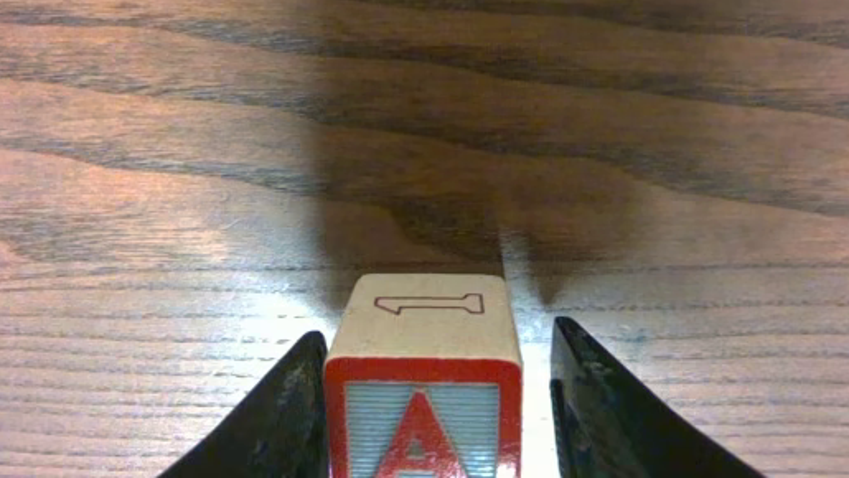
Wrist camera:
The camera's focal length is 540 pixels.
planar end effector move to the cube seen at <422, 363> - left: 0 mm and up: 13 mm
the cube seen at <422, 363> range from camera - 79 mm
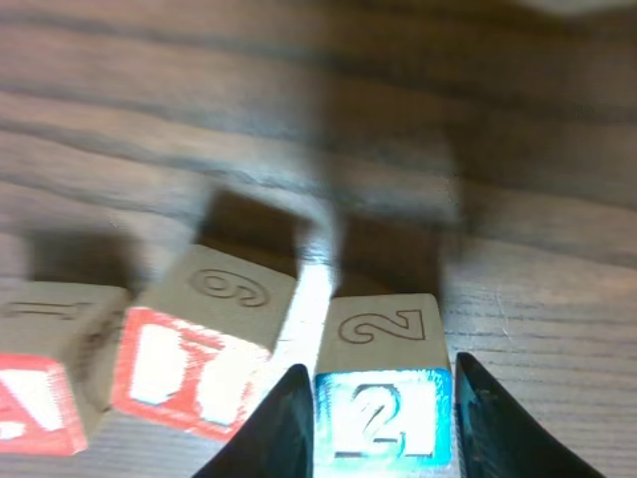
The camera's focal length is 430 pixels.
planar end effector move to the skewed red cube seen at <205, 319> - left: 34 mm and up: 18 mm
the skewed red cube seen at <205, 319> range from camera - 90 mm
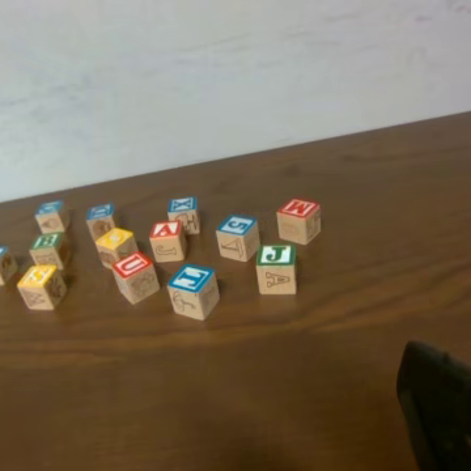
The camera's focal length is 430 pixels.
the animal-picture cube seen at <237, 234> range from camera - 389 mm
